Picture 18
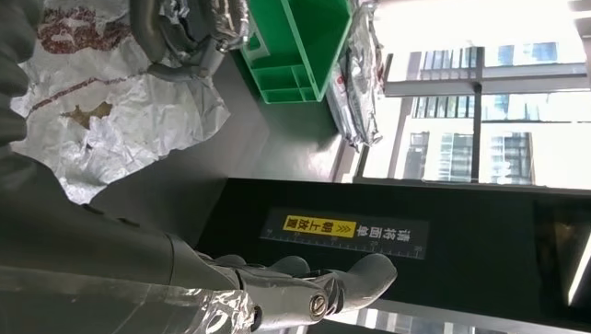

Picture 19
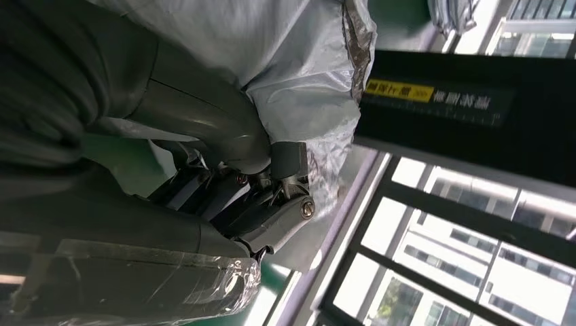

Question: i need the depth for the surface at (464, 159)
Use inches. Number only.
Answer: 12.4

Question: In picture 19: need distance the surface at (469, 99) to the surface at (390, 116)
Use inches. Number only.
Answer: 3.5

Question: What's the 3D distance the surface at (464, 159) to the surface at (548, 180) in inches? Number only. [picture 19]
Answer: 2.8

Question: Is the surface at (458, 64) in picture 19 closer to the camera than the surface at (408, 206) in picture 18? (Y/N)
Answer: Y.

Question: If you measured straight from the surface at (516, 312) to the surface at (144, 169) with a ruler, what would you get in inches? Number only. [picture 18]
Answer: 15.9

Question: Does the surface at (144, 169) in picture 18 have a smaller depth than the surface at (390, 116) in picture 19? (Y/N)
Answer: N.

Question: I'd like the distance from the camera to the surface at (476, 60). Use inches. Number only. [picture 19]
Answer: 13.9

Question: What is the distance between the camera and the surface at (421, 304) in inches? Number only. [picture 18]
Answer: 15.4

